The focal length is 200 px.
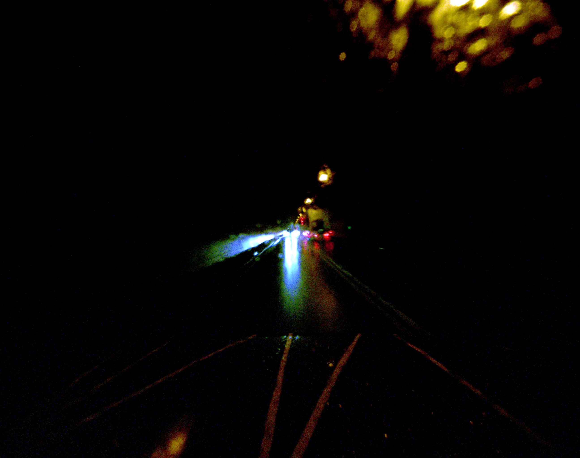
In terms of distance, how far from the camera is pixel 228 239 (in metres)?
11.5

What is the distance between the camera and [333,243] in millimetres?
20339

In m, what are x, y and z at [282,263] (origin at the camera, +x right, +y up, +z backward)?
(-0.43, -1.63, -10.40)

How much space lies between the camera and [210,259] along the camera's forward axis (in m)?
8.60

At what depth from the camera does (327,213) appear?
2107cm

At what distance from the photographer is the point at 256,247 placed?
18.3 m

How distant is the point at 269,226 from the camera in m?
31.5

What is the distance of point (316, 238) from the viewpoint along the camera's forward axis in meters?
21.0

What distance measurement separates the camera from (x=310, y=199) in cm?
2108

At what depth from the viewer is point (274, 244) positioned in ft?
74.0

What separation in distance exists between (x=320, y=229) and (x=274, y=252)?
669cm

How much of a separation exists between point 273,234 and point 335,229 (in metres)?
16.2

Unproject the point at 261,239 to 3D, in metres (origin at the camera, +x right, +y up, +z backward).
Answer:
(-3.28, -0.93, -22.20)

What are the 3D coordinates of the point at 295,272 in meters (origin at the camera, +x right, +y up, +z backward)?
(0.17, -1.63, -8.12)
